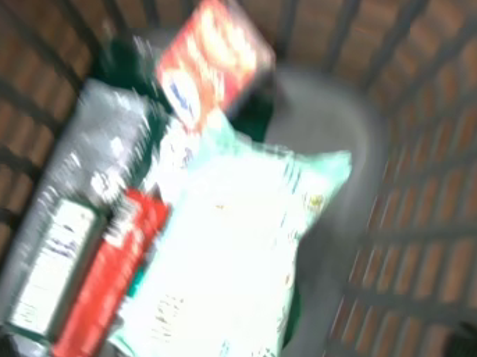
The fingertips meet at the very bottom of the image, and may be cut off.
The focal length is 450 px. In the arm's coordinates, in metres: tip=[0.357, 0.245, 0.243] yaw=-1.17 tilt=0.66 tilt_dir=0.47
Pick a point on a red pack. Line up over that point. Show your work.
Red pack: pixel (141, 216)
Spot straight below the gripper: (248, 303)
Error right in the image ≈ -0.071 m
Error up in the image ≈ 0.056 m
Image right, in the arm's axes = (cos(yaw), sin(yaw)) = (cos(-1.17), sin(-1.17)) = (0.390, -0.921)
Image up, in the arm's axes = (-sin(yaw), cos(yaw)) = (0.921, 0.390)
Move = error right × image right + error up × image up = -0.071 × (0.390, -0.921) + 0.056 × (0.921, 0.390) = (0.024, 0.087) m
New position = tip + move = (0.357, 0.245) + (0.024, 0.087) = (0.381, 0.332) m
Distance to move = √(0.024² + 0.087²) = 0.090 m
Lined up before moving (within 0.02 m)? 0.090 ≥ 0.02, so no
